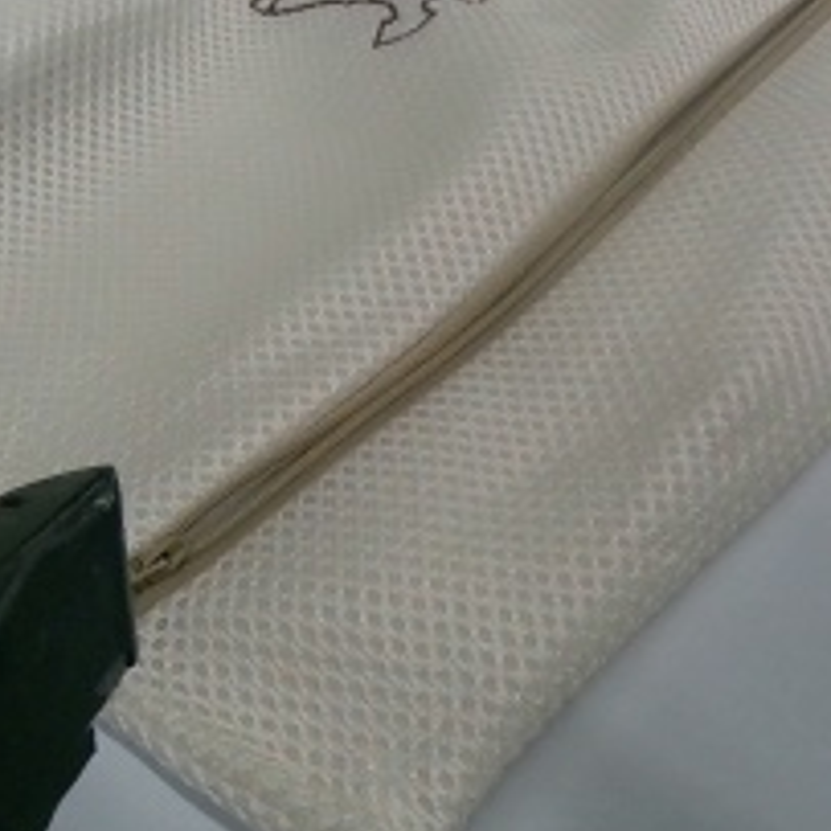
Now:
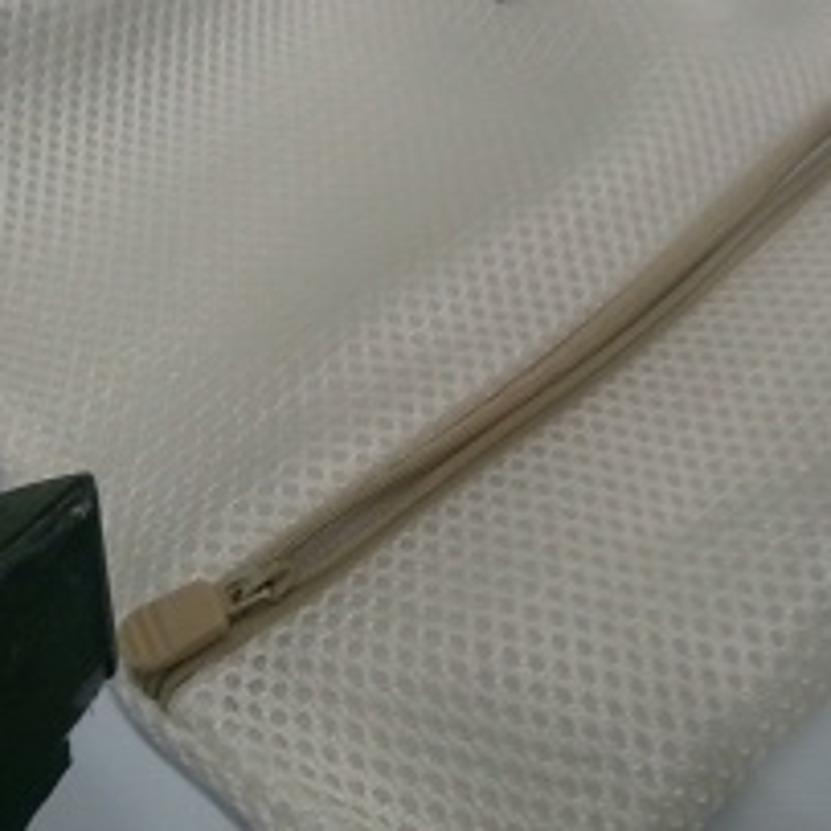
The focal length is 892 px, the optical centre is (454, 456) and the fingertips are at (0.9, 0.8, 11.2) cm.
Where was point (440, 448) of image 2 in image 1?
[317, 432]
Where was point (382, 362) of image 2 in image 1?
[267, 364]
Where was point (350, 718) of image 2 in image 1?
[239, 662]
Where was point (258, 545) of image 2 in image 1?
[157, 526]
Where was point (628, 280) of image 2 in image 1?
[483, 275]
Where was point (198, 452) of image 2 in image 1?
[109, 455]
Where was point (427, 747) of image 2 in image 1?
[305, 680]
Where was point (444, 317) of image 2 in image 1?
[320, 321]
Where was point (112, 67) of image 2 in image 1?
[30, 135]
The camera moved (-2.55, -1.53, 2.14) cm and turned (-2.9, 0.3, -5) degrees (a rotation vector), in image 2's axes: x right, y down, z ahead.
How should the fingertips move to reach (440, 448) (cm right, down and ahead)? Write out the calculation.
Same point in image 1: (317, 432)
Lens distortion: small
With the camera's turn undone = (317, 432) rotated by (2.9, -0.3, 5) degrees = (316, 375)
Parallax in x = 316 - 440 = -124 px
Pixels from centre = 316 - 454 = -138 px
Depth = (focal length · move right - pixels from centre · move ahead) / parallax = (892 · (-2.55) - (-138) · 2.14) / (-124) = (-2274.6 - (-295.32)) / (-124) = -1979.28 / (-124) = 16.0 cm
Right of the camera = (x - centre x) · depth / focal length = (440 - 454) · 16.0 / 892 = -0.3 cm
Down from the camera = (y - centre y) · depth / focal length = (448 - 456) · 16.0 / 892 = -0.1 cm
Offset = (right, down, depth) - fingertips = (-0.3, -0.1, 16.0) - (0.9, 0.8, 11.2) = (-1.2, -0.9, 4.8) cm
Is that point where the fingertips would close? no
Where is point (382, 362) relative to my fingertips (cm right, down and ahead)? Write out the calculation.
Same point in image 1: (267, 364)
Lens distortion: small
With the camera's turn undone = (267, 364) rotated by (2.9, -0.3, 5) degrees = (272, 302)
Parallax in x = 272 - 382 = -110 px
Pixels from centre = 272 - 454 = -182 px
Depth = (focal length · move right - pixels from centre · move ahead) / parallax = (892 · (-2.55) - (-182) · 2.14) / (-110) = (-2274.6 - (-389.48)) / (-110) = -1885.12 / (-110) = 17.1 cm
Right of the camera = (x - centre x) · depth / focal length = (382 - 454) · 17.1 / 892 = -1.4 cm
Down from the camera = (y - centre y) · depth / focal length = (362 - 456) · 17.1 / 892 = -1.8 cm
Offset = (right, down, depth) - fingertips = (-1.4, -1.8, 17.1) - (0.9, 0.8, 11.2) = (-2.3, -2.6, 5.9) cm
Is that point where the fingertips would close? no
